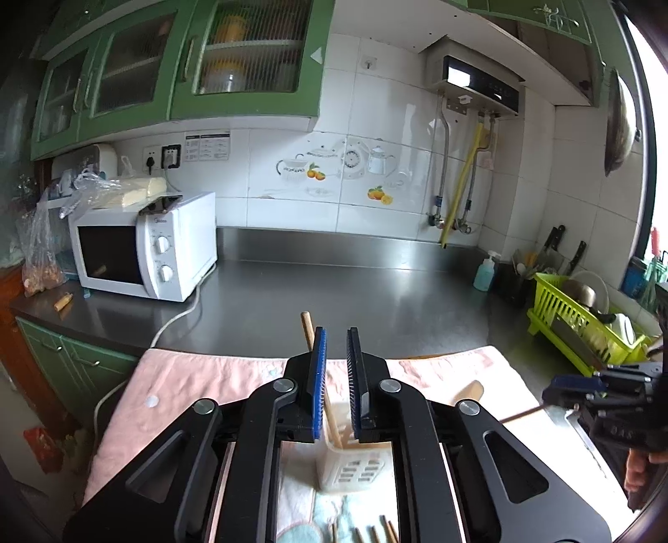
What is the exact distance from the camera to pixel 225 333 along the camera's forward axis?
20.47 inches

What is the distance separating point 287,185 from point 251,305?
0.45 m

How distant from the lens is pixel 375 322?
0.65 meters

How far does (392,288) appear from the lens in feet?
2.79

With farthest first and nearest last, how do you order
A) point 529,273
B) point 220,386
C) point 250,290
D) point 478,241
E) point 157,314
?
point 478,241 → point 529,273 → point 250,290 → point 157,314 → point 220,386

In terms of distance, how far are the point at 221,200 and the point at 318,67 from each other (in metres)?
0.58

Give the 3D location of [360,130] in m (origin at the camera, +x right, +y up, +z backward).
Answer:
(0.084, 0.490, -0.810)

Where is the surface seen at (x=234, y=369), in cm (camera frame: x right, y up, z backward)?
(-18.6, -18.1, -41.8)

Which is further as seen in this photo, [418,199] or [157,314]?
[418,199]

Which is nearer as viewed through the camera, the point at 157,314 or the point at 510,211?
the point at 157,314

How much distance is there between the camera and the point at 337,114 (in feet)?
2.55

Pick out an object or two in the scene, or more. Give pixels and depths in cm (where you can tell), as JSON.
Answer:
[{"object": "steel bench", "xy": [334, 284], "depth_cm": 82.0}, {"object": "yellow pipe", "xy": [461, 187], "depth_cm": 89.9}, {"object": "blue soap bottle", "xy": [486, 271], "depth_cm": 89.6}, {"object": "white microwave", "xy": [143, 246], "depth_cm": 49.0}, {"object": "lime-green dish rack", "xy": [583, 326]}, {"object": "cream packet", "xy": [137, 189], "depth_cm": 55.7}]

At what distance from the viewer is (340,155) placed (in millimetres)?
840

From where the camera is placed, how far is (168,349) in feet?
1.41

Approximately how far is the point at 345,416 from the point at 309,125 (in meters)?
0.69

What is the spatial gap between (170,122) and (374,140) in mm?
668

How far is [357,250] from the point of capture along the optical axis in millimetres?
972

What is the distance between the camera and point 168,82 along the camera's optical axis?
393 mm
